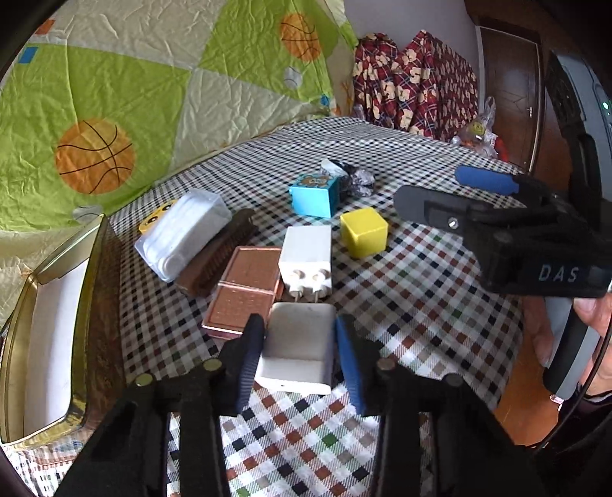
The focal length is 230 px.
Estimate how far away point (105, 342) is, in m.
0.122
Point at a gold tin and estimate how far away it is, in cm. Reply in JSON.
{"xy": [103, 268], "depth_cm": 17.4}
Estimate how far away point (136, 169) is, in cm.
33.6
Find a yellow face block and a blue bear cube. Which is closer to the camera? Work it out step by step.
Yellow face block: pixel (364, 232), depth ≈ 16.3 cm
Blue bear cube: pixel (315, 194), depth ≈ 20.9 cm
Depths: 16.3 < 20.9
Closer: yellow face block
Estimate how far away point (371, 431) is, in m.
0.090
